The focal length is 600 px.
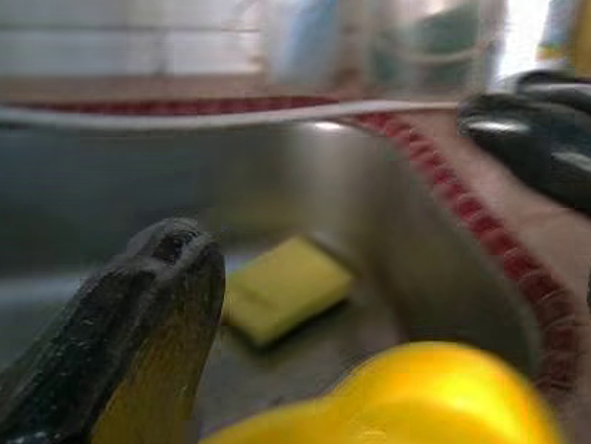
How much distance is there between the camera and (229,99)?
47.5 centimetres

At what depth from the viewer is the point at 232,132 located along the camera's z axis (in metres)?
0.461

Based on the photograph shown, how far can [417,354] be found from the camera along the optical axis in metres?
0.153

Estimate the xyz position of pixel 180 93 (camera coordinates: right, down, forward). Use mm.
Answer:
(-90, -102, 483)

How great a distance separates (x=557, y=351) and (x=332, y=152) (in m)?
0.271

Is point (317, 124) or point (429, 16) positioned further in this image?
point (317, 124)

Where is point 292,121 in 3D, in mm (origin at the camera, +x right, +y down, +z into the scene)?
(-2, -78, 465)

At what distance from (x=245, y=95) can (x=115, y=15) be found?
0.121 m

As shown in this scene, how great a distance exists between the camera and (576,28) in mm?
540

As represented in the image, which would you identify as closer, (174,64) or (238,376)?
(238,376)

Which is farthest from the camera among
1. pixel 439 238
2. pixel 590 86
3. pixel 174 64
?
pixel 174 64

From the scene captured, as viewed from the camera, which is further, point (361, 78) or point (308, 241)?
point (308, 241)

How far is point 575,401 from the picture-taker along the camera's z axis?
0.215 metres

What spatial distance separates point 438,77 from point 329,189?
126 millimetres

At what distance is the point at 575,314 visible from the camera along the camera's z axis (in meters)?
0.258

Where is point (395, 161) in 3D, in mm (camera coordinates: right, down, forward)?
(74, -45, 434)

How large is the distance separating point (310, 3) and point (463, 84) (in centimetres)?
13.5

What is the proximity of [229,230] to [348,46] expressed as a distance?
181mm

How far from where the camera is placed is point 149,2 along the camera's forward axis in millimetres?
490

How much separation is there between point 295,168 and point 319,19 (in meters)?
0.118

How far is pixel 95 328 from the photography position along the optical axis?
7.0 cm

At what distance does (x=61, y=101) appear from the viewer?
0.458 m

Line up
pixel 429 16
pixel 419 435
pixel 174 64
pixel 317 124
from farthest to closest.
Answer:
pixel 174 64, pixel 317 124, pixel 429 16, pixel 419 435
